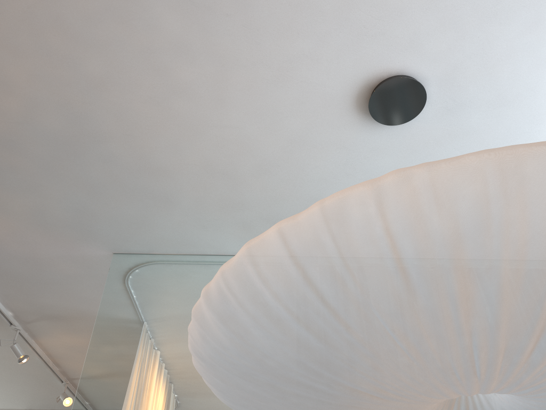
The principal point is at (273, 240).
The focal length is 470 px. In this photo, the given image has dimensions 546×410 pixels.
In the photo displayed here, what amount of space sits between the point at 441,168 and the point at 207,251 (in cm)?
225

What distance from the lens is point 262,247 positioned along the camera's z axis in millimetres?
882

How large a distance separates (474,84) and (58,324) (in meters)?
3.26

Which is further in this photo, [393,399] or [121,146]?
[121,146]

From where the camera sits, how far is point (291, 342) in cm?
94

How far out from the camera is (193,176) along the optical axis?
2.38 m

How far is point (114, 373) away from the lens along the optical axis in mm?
2424

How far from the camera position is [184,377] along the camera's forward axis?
7.94 ft

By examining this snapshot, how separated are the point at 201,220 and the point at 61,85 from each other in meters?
0.99

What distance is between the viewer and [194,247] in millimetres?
2847

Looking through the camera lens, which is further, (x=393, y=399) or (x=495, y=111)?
(x=495, y=111)

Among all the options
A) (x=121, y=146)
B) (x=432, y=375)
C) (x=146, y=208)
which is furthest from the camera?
(x=146, y=208)

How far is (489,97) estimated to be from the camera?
2.00m

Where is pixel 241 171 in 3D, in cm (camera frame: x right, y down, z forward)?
(-16, -34, 234)

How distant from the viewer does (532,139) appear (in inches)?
85.4

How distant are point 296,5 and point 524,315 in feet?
4.48

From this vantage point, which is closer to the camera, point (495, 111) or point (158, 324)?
point (495, 111)

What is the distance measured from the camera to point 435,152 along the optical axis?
224cm

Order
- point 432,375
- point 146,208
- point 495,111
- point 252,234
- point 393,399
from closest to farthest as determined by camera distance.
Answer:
1. point 432,375
2. point 393,399
3. point 495,111
4. point 146,208
5. point 252,234

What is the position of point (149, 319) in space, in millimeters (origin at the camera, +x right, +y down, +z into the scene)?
(-689, 438, 2620)

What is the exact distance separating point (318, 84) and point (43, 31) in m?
1.08

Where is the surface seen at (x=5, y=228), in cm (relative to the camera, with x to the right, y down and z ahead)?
(-154, -7, 272)

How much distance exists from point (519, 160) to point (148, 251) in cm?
246
